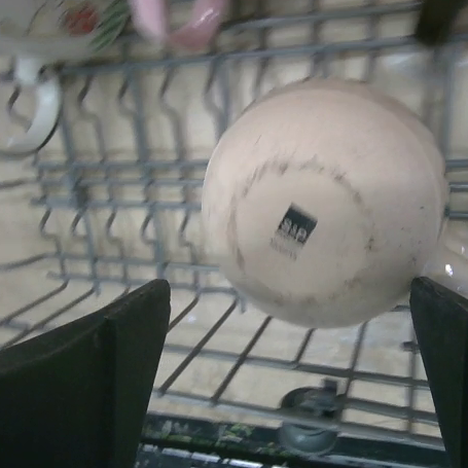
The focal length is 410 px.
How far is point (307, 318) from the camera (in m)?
0.144
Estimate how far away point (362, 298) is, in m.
0.137
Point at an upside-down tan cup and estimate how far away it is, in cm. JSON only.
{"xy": [326, 202], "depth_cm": 12.7}
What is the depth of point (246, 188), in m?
0.134
